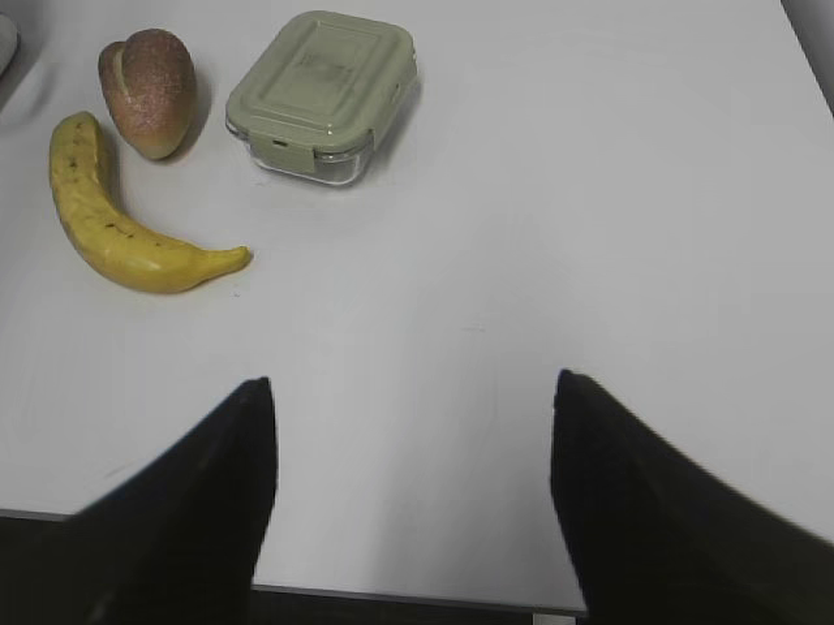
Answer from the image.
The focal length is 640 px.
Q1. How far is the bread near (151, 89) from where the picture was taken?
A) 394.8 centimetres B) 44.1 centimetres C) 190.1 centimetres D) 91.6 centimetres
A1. B

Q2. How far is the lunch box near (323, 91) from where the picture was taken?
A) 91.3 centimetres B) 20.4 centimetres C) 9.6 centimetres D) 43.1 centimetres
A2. D

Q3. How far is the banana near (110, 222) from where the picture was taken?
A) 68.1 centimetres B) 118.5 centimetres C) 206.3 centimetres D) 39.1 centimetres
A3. D

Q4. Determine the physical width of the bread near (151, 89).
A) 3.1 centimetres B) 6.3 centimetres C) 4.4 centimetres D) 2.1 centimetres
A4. B

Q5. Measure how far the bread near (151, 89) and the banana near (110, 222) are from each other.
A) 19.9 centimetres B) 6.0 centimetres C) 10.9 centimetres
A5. C

